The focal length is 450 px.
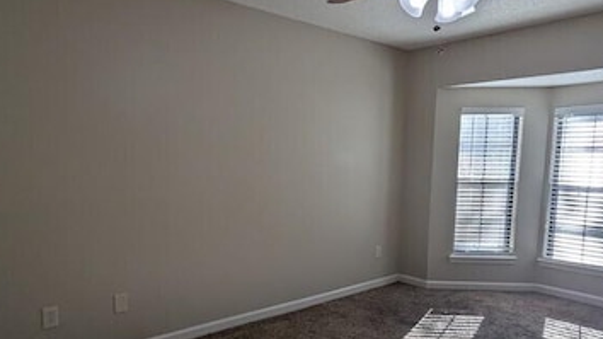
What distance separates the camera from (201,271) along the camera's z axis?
10.6ft

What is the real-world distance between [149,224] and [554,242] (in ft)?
12.7

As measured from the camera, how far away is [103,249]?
277 cm

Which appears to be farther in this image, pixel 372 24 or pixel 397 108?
pixel 397 108

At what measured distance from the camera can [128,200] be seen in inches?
113

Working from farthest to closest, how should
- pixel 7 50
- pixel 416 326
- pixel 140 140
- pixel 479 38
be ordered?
pixel 479 38
pixel 416 326
pixel 140 140
pixel 7 50

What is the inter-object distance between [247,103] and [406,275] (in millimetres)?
2597

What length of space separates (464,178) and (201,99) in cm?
280

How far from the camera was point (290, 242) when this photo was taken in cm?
380

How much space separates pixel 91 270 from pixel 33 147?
792mm

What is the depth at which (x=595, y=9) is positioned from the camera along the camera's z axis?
343 centimetres

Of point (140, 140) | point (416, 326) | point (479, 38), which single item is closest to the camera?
point (140, 140)

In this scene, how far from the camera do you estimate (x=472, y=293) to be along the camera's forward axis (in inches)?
172

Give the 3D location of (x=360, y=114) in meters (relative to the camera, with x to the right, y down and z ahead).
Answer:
(0.56, -0.50, 4.35)

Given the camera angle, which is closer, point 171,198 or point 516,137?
point 171,198

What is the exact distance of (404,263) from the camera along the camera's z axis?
4774 mm

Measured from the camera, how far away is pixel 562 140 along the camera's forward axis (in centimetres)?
442

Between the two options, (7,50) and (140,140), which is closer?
(7,50)

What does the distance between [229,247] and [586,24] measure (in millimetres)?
3238

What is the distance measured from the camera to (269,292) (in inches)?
144

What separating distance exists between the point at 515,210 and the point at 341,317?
2197 mm

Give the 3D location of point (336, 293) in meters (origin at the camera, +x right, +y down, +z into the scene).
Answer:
(0.33, 1.19, 4.18)

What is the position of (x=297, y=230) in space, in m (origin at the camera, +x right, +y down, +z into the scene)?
(-0.04, 0.54, 3.85)
